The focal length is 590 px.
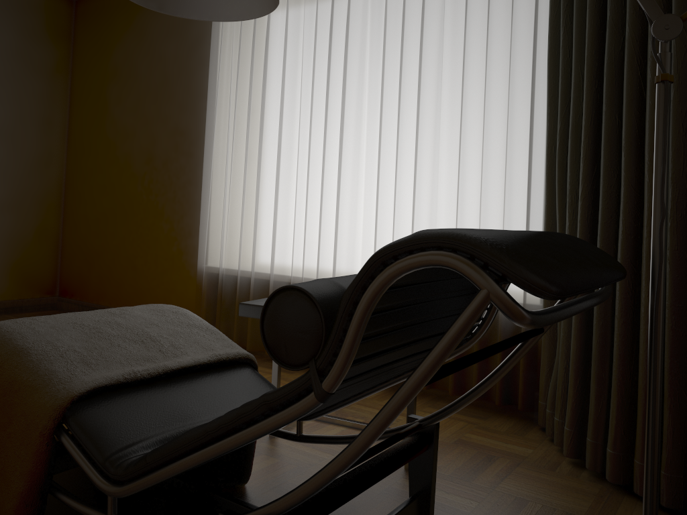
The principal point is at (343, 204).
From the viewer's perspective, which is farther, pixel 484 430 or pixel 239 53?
pixel 239 53

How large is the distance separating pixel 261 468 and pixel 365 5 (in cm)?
222

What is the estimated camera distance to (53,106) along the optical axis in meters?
4.63

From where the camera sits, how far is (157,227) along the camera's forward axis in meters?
4.03

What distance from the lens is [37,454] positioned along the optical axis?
3.94 feet

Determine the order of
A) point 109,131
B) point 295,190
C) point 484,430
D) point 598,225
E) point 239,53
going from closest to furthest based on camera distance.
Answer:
point 598,225, point 484,430, point 295,190, point 239,53, point 109,131

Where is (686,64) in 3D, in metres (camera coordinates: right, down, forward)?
(0.99, -0.40, 1.71)

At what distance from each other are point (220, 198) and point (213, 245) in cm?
29

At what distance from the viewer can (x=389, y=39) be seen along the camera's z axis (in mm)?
2954

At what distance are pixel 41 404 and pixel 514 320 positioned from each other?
40.2 inches

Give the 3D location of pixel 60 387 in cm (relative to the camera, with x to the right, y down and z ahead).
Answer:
(-60, 39, 126)

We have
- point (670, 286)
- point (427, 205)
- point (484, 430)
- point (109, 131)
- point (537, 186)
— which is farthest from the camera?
point (109, 131)

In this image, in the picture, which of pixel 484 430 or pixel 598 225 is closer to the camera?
pixel 598 225

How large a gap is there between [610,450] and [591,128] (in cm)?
106

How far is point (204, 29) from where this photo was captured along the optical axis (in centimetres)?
386

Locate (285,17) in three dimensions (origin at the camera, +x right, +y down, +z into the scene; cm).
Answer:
(-33, -106, 337)

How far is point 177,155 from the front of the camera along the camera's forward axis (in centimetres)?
396

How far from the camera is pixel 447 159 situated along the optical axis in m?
2.77

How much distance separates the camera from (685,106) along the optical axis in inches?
67.3

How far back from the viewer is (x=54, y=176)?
15.2 feet

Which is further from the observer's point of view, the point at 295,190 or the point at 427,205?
the point at 295,190

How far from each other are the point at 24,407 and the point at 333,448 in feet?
3.71

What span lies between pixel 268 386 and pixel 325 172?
5.43 feet
